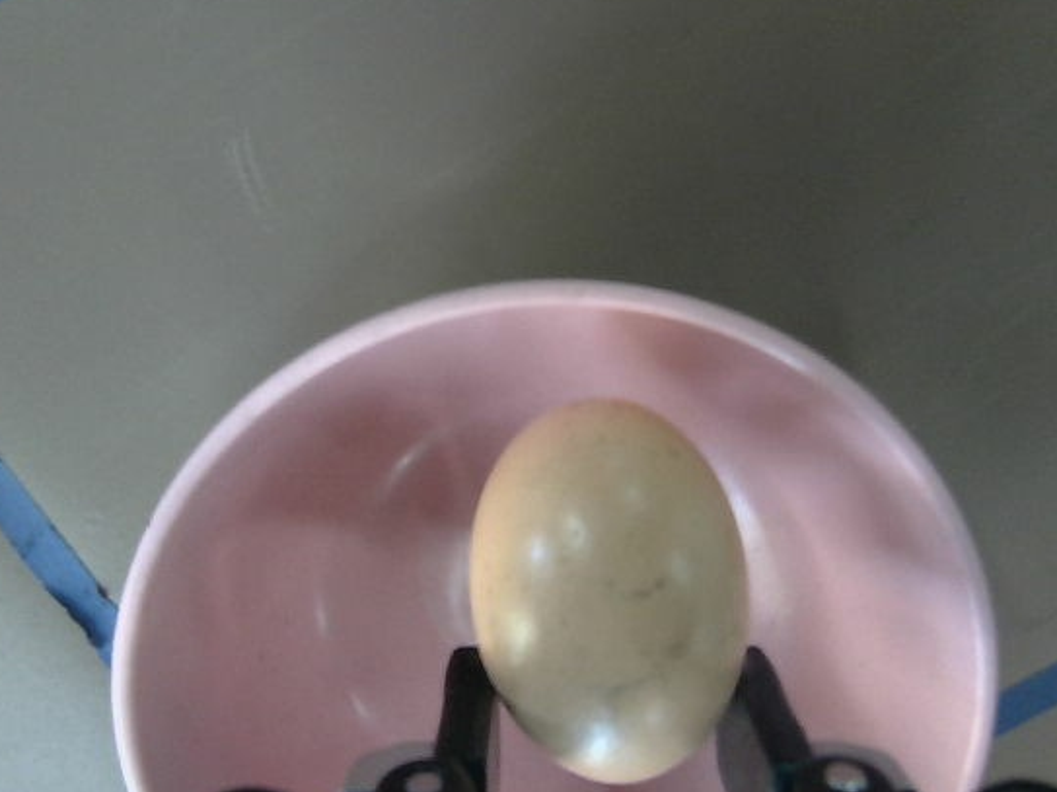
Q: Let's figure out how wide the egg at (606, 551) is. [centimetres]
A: 4.2
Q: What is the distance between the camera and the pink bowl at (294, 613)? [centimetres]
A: 16.7
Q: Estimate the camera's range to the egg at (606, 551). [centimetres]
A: 13.1
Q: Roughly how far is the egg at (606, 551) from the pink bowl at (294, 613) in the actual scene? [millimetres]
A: 68
